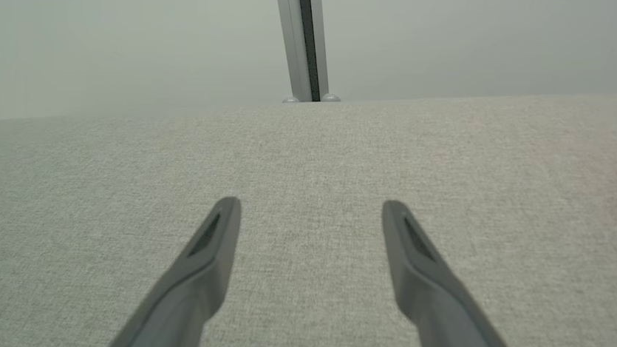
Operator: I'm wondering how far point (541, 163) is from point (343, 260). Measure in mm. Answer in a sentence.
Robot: As the crow flies, point (343, 260) to point (541, 163) is 165 mm.
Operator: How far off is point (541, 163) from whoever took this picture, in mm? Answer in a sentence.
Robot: Point (541, 163) appears at a camera distance of 250 mm.
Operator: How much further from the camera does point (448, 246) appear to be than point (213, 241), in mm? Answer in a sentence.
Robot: Compared with point (213, 241), point (448, 246) is farther from the lens by 107 mm.
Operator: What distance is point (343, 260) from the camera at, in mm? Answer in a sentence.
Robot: Point (343, 260) is at a depth of 195 mm.
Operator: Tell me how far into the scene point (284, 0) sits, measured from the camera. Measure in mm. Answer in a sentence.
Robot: The scene depth at point (284, 0) is 622 mm.
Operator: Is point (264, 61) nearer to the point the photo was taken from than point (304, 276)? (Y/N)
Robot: N
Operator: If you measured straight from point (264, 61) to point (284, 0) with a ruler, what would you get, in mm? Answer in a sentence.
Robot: Point (284, 0) lies at a distance from point (264, 61) of about 109 mm.
